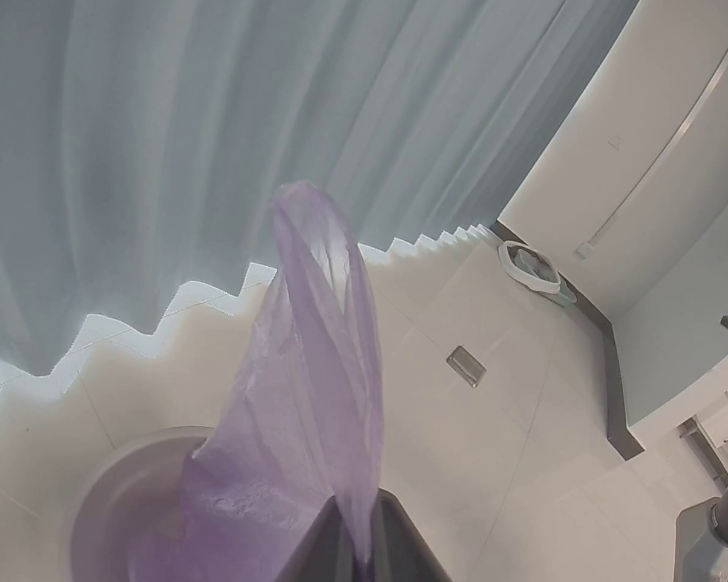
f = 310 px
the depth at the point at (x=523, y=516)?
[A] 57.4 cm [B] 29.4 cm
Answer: A
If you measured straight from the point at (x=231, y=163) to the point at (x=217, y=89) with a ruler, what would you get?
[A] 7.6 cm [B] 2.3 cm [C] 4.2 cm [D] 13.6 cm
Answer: D
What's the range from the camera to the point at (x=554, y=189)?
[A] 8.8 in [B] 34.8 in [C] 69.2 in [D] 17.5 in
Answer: C
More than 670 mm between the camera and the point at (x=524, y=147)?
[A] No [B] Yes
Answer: B
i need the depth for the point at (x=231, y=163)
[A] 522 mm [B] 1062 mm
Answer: A
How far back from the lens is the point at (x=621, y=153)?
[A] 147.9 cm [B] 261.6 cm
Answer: A
